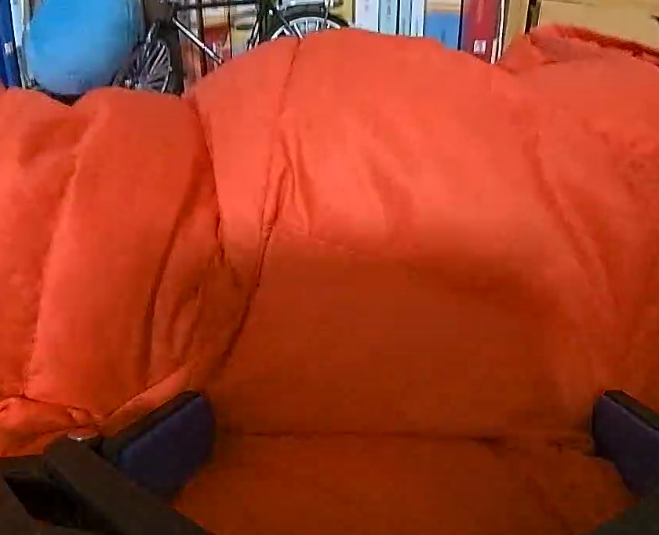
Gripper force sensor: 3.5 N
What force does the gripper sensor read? 3.5 N
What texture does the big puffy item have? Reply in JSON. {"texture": "quilted, with stitched seams and wrinkles"}
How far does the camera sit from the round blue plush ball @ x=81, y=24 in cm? 27.4
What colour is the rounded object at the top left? Light blue
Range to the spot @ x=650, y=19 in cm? 28.2
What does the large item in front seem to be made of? Padded fabric
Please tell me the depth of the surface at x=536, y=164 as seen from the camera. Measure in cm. 13.1
